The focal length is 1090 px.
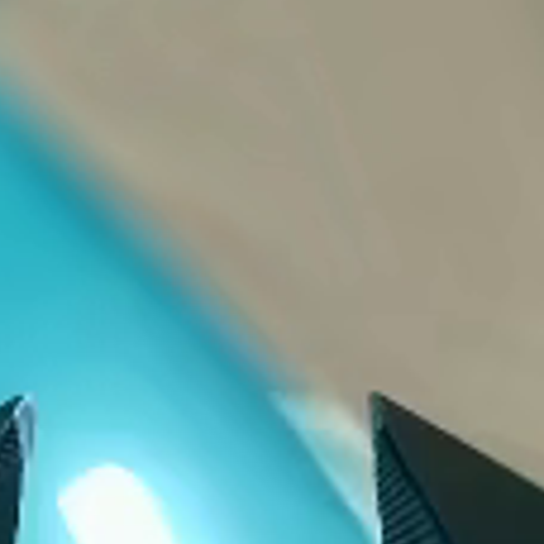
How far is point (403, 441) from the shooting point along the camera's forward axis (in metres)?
0.150

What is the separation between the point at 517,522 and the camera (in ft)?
0.406

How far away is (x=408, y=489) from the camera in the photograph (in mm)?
146

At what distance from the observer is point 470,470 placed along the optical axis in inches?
5.47

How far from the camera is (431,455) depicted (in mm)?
144

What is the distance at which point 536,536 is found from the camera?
120 millimetres
